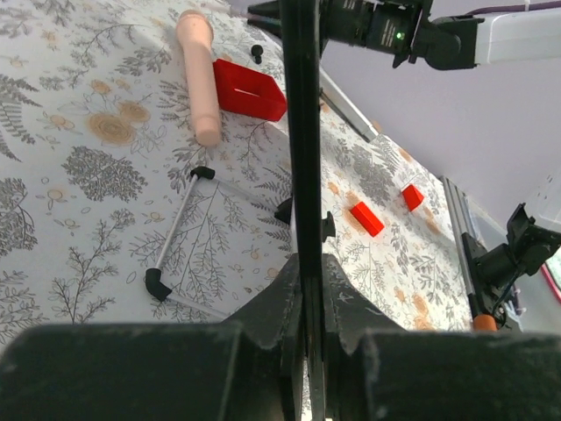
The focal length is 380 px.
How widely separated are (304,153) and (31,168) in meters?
0.287

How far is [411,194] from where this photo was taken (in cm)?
65.4

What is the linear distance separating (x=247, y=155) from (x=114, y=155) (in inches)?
6.23

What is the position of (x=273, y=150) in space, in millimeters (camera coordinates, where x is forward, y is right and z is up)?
(503, -7, 79)

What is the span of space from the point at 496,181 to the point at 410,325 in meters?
0.602

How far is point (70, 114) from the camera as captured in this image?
1.136 feet

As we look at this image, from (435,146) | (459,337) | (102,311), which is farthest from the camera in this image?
(435,146)

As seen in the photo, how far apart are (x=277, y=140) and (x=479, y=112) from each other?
1.702 ft

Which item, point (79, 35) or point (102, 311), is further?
point (79, 35)

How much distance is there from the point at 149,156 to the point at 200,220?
3.11 inches

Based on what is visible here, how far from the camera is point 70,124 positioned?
33.9cm

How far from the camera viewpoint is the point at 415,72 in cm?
76.1

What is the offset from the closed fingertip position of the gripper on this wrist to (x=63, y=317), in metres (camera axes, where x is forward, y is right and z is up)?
(0.094, -0.145, -0.046)

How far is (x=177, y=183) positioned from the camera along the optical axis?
14.47 inches

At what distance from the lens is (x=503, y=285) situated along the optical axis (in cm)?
60.9

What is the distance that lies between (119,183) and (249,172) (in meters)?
0.152

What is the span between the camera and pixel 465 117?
79.2 cm

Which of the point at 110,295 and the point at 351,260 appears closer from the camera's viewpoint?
the point at 110,295

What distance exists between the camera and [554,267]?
37.77 inches

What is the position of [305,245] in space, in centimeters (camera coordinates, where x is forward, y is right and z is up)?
(9.0, 0.6, -0.8)

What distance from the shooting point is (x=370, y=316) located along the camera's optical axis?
0.270 ft

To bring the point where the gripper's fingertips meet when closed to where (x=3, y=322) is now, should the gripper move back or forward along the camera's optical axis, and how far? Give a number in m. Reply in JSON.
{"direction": "forward", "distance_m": 0.077}

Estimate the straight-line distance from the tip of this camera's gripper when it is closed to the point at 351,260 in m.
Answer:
0.313

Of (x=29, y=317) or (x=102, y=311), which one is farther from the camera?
(x=102, y=311)

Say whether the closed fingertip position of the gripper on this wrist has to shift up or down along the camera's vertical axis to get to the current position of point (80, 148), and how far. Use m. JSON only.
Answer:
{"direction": "up", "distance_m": 0.072}

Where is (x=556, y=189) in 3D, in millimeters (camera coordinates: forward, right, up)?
(512, 405, 31)

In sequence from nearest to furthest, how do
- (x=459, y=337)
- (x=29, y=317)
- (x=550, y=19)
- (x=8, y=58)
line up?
(x=459, y=337) < (x=29, y=317) < (x=8, y=58) < (x=550, y=19)
